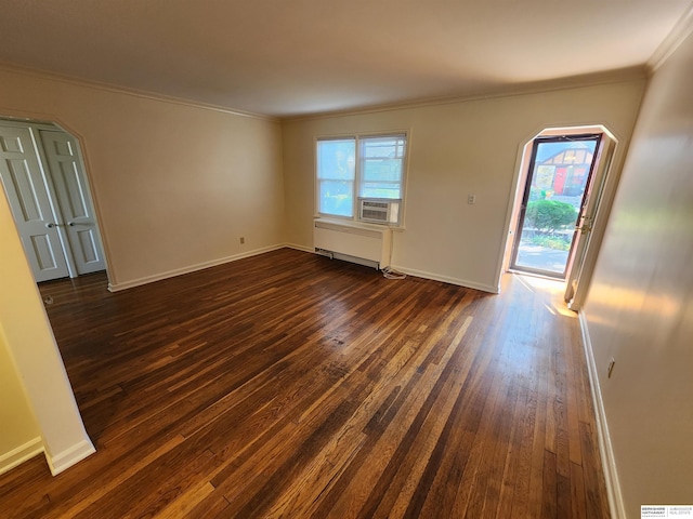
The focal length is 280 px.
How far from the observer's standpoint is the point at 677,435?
103cm

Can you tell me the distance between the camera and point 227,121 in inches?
176

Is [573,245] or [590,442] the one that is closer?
[590,442]

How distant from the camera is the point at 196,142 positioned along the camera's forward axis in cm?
417

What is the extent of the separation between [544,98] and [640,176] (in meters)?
1.42

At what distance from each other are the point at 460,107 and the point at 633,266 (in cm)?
262

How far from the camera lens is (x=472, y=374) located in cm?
227

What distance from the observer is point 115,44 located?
2223 mm

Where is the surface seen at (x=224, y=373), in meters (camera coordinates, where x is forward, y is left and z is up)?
(2.23, 0.96, -0.90)

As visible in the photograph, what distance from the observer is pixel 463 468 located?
1.54 metres

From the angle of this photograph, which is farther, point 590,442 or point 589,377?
point 589,377

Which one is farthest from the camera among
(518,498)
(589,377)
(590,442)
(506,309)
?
(506,309)

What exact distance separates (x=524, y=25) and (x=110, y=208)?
177 inches

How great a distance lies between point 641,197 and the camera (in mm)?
2086

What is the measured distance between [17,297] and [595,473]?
117 inches

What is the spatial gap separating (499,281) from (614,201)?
146 centimetres

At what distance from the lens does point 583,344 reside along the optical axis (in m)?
2.67

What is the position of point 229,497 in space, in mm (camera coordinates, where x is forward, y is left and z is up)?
(1375, 570, -1159)

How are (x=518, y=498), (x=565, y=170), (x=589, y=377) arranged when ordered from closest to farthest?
1. (x=518, y=498)
2. (x=589, y=377)
3. (x=565, y=170)

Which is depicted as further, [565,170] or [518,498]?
[565,170]

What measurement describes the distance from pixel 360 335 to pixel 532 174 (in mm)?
3795

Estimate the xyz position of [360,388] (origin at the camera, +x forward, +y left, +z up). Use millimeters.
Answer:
(2096, -100, -957)

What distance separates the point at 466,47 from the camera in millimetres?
2176
